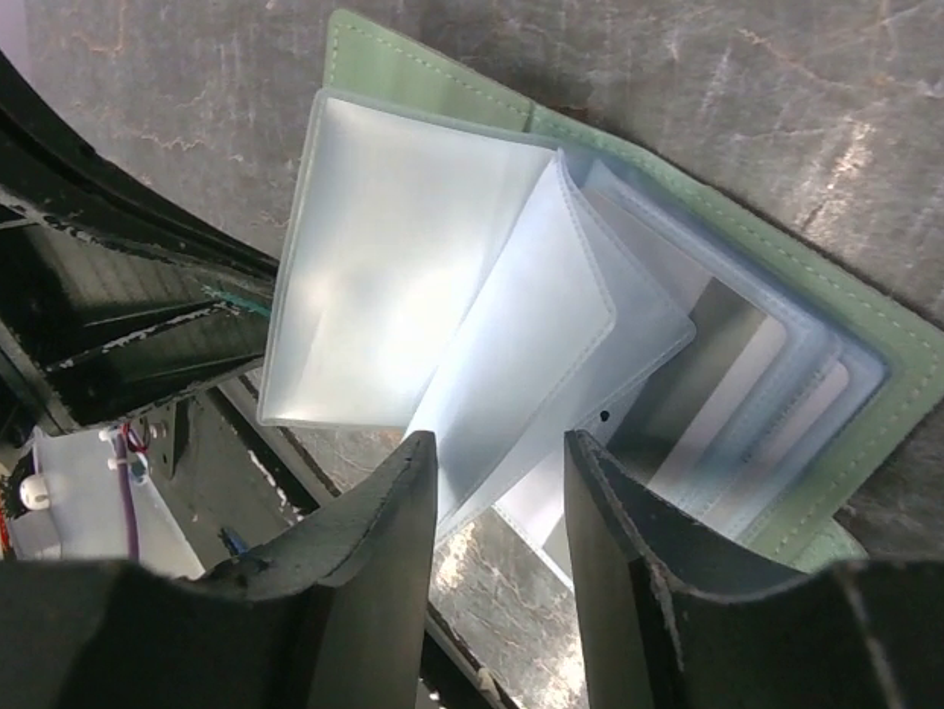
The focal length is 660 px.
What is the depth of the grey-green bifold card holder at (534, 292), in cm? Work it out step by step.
Actual size ≈ 12.7 cm
Opposite edges: (291, 226), (853, 489)
Apparent size = √((853 − 291)² + (489 − 226)²) = 620 px
Distance = focal length × actual size ÷ apparent size = 660 × 12.7 ÷ 620 = 13.5 cm
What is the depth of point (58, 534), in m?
0.724
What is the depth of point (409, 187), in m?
0.139
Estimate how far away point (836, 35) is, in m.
0.115
